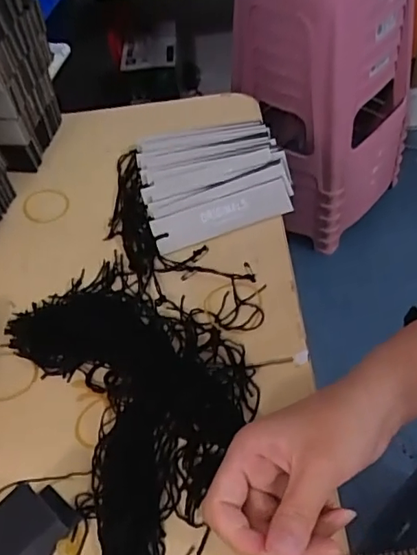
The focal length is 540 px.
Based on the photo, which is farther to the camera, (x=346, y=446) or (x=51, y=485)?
(x=51, y=485)

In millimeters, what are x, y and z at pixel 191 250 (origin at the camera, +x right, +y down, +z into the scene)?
(-14, -24, 471)

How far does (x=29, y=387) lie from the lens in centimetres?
40.8

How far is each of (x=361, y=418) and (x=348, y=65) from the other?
0.854 metres

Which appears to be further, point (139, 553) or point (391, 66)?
point (391, 66)

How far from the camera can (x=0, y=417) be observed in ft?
1.289

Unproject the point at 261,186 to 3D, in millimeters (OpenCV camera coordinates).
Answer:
(48, -82, 488)

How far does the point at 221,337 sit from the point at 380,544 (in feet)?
0.791

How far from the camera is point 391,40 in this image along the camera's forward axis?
1.078 meters

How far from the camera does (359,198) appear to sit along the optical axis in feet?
4.204

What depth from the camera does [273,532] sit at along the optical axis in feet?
0.844

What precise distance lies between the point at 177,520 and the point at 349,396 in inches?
5.25

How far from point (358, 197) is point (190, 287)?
929 mm

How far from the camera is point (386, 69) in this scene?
44.09 inches

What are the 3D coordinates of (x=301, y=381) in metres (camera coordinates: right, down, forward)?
(0.067, 0.075, 0.384)

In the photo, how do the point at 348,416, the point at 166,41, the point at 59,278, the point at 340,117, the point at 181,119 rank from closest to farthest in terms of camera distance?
the point at 348,416 → the point at 59,278 → the point at 181,119 → the point at 340,117 → the point at 166,41

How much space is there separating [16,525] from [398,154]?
1.262 metres

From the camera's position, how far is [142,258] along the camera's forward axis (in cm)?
47.4

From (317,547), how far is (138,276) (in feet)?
0.878

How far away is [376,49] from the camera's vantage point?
3.429 ft

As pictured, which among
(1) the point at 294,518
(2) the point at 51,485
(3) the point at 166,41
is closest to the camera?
(1) the point at 294,518

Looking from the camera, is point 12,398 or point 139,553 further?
point 12,398

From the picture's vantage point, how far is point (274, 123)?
1418mm
